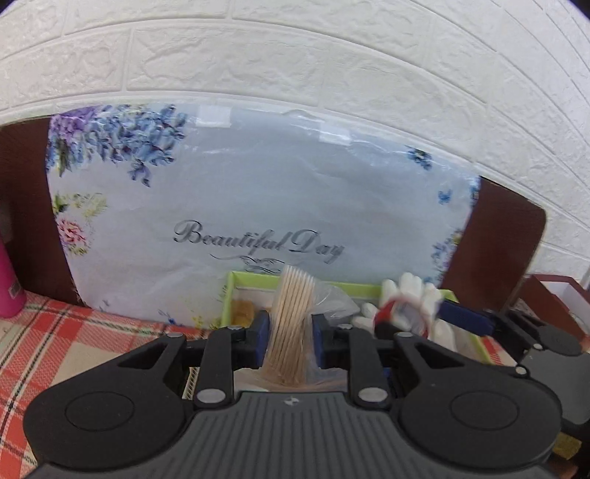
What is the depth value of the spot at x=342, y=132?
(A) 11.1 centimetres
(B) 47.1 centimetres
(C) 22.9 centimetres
C
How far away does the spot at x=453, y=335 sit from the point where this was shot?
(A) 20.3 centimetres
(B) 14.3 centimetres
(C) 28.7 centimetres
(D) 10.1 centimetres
C
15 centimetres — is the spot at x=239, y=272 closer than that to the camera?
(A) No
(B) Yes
A
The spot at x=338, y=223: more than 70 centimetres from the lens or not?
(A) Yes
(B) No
B
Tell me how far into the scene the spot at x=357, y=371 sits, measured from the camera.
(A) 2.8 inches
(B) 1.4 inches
A
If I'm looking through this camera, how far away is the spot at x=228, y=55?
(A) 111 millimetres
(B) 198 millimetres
B
